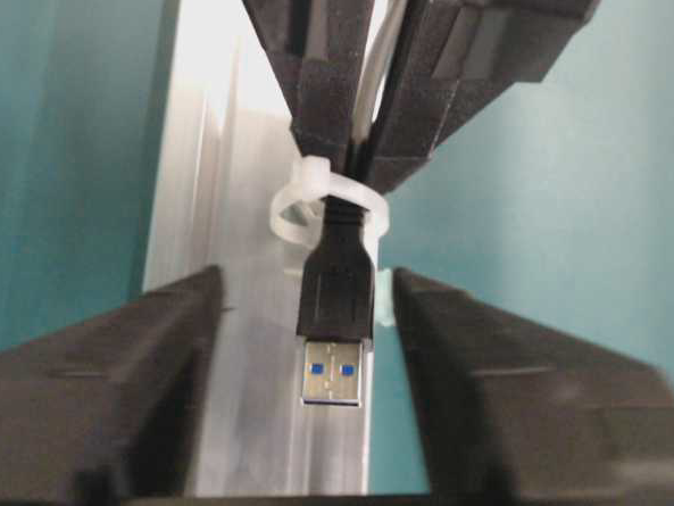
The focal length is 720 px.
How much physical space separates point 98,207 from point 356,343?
0.357 ft

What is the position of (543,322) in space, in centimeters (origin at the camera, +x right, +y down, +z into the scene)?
(6.2, 2.1, 21.6)

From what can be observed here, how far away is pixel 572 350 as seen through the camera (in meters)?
0.095

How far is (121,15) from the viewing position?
23.1 cm

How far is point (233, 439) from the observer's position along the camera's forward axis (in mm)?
180

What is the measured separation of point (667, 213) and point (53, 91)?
19.6cm

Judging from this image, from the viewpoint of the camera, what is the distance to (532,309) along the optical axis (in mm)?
217

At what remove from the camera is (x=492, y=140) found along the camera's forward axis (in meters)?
0.230

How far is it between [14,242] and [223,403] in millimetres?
82

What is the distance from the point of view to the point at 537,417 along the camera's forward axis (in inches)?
3.13

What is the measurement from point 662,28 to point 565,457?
217 mm

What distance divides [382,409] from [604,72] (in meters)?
0.134

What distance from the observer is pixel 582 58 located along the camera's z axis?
241 mm

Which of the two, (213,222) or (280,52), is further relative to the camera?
(213,222)

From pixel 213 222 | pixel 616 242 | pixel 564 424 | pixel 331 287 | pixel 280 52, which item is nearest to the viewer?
pixel 564 424

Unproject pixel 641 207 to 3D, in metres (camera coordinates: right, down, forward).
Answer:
(0.096, -0.014, 0.229)

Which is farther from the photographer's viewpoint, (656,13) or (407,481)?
(656,13)

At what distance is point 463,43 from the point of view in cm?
11.0

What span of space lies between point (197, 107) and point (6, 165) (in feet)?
0.202

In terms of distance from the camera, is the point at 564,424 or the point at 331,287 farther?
the point at 331,287

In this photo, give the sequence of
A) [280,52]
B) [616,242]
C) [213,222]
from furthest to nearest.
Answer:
[616,242], [213,222], [280,52]

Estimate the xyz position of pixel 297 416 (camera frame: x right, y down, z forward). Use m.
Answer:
(-0.010, 0.041, 0.182)

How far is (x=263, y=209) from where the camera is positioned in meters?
0.197
